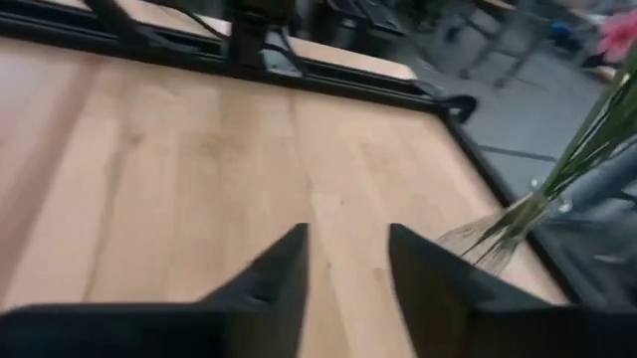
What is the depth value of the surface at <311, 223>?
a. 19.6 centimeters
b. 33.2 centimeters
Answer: b
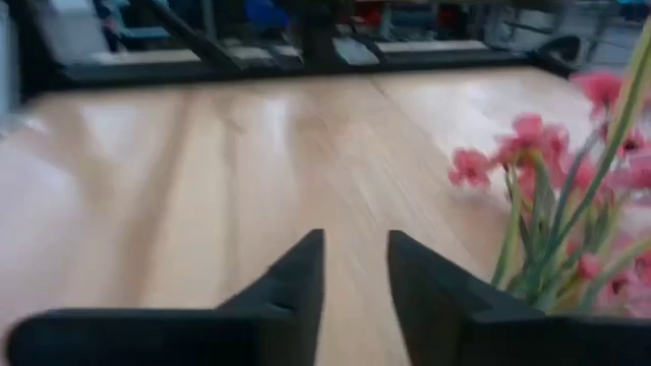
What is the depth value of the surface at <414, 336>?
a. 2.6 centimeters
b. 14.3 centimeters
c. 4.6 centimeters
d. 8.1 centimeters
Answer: d
